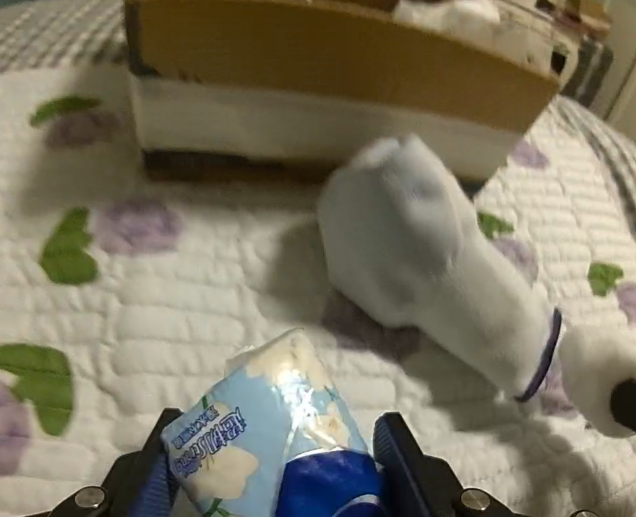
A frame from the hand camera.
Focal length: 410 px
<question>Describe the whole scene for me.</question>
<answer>A gripper's two dark jaws are at the bottom of the view, with a shiny floral packet between them. Beyond it, a white fabric item lies on a quilted cover printed with purple flowers and green leaves. An open cardboard box with some white contents stands at the back.</answer>
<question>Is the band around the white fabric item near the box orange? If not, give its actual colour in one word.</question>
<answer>Navy</answer>
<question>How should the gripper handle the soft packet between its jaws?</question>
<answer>Hold it with a light, steady squeeze so the thin wrapper isn't crushed or torn.</answer>
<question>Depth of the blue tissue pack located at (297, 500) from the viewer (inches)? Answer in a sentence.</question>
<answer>From the lens, the blue tissue pack located at (297, 500) is about 2.9 inches away.</answer>
